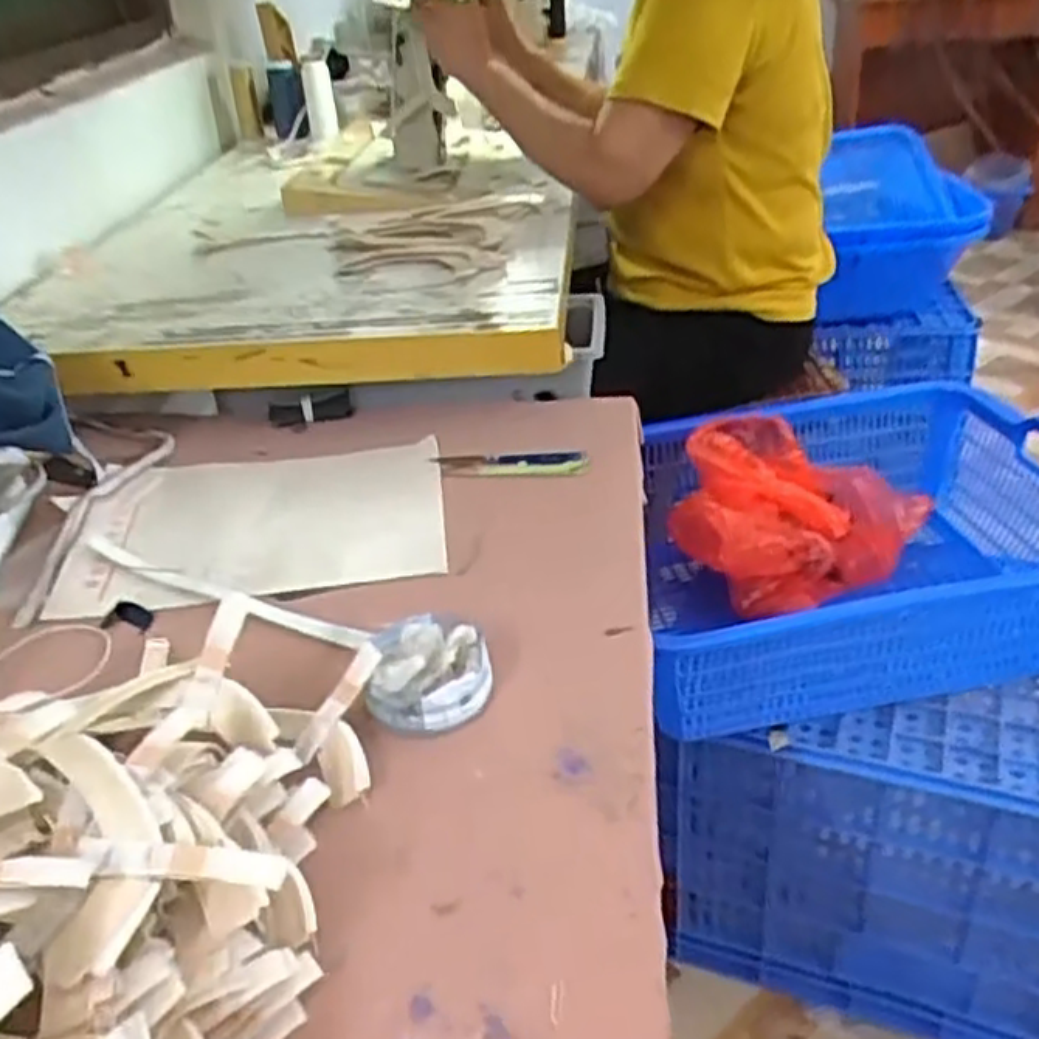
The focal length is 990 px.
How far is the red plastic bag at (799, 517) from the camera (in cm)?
107.5
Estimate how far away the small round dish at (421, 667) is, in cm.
54.5
